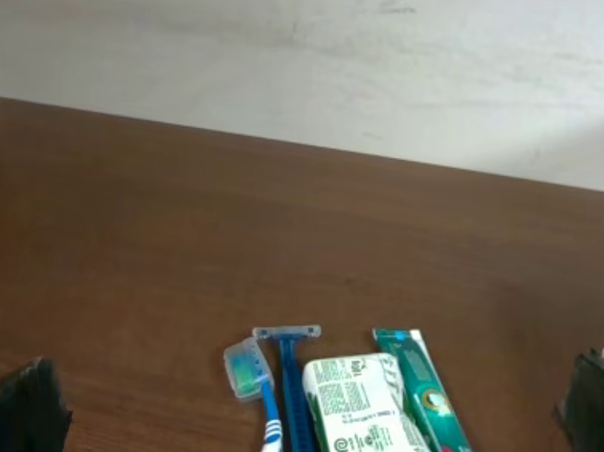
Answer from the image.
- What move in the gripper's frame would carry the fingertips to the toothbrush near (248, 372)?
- 1.6 inches left, then 6.2 inches down, then 6.4 inches forward
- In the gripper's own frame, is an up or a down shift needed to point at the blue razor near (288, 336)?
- Down
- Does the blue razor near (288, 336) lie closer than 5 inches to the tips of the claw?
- Nope
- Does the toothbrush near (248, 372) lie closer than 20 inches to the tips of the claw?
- Yep
